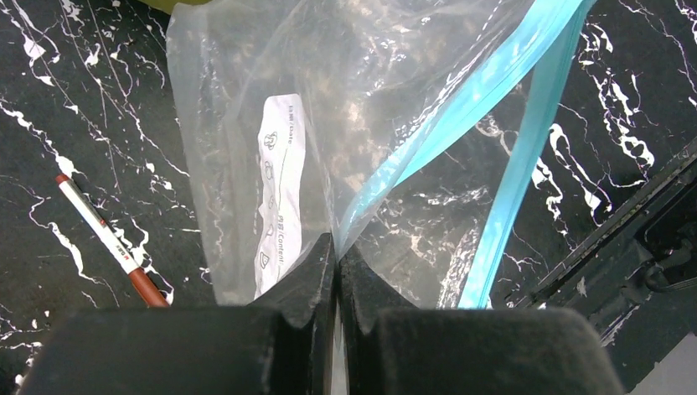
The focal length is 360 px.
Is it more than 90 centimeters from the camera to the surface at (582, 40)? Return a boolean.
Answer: False
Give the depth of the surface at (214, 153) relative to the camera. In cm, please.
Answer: 32.2 centimeters
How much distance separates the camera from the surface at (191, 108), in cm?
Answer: 32.1 centimeters
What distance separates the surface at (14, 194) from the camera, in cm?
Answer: 29.3 centimeters
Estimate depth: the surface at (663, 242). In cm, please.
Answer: 36.1 centimeters
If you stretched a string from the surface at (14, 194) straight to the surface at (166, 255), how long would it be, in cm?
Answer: 13.3 centimeters
